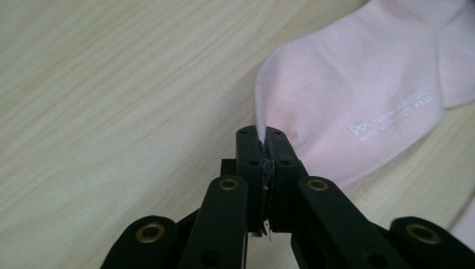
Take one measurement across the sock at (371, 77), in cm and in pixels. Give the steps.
Actual size ≈ 8.1 cm
Edges: (342, 19), (406, 147)
Size in the image = √((406 - 342)² + (147 - 19)²) = 143 px
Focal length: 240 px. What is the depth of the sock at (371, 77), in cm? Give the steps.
Depth = focal length · actual size / size in the image = 240 · 8.1 / 143 = 13.6 cm
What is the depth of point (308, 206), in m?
0.063
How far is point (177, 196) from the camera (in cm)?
12.6
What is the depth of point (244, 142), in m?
0.091
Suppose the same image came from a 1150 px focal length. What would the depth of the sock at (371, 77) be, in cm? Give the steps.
Depth = focal length · actual size / size in the image = 1150 · 8.1 / 143 = 65.1 cm
